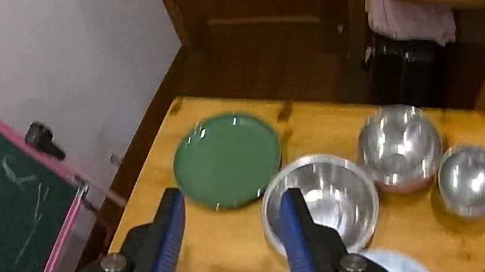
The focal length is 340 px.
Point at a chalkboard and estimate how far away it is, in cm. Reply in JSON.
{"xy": [0, 226], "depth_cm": 57.4}
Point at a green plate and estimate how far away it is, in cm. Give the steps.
Position in the image: (229, 158)
Edges: (173, 161), (280, 161)
Size in the image = 280 - 173 = 107 px
Real size ≈ 17.7 cm
Distance = focal length × real size / size in the image = 340 × 17.7 / 107 = 56.2 cm
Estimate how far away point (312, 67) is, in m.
1.57
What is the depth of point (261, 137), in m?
0.55
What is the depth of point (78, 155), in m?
1.15
